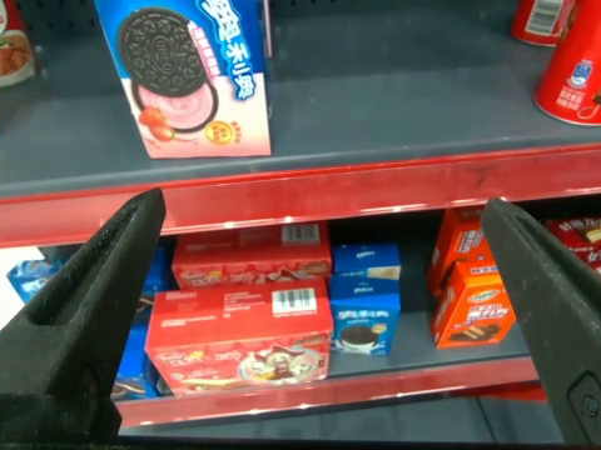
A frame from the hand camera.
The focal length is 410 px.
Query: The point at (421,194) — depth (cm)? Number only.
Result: 32.8
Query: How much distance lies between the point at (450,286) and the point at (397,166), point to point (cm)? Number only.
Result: 34.0
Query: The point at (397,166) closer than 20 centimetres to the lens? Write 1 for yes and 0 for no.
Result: 0
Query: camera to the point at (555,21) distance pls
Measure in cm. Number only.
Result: 41.0
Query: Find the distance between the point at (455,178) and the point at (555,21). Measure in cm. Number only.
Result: 22.9
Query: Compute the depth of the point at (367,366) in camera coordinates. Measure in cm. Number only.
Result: 62.9
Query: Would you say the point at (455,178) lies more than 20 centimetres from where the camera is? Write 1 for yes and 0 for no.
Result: 1
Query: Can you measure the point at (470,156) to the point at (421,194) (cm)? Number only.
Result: 4.6
